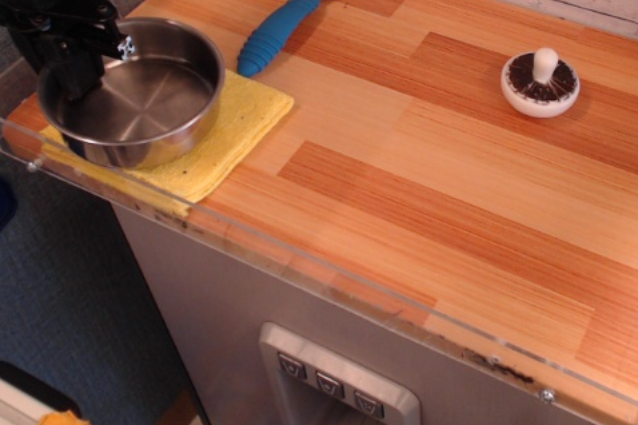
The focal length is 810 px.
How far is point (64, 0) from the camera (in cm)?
42.3
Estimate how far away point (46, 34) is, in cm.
44.5
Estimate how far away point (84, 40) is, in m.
0.433
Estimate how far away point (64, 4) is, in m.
0.421
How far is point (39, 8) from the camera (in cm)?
41.7
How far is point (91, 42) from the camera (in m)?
0.431
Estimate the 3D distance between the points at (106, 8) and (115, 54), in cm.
2.6
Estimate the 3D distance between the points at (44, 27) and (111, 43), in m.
0.045
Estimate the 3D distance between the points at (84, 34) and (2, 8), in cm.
5.9
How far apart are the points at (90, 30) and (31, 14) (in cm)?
2.9
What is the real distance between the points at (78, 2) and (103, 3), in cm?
1.4
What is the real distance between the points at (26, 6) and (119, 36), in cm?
4.9
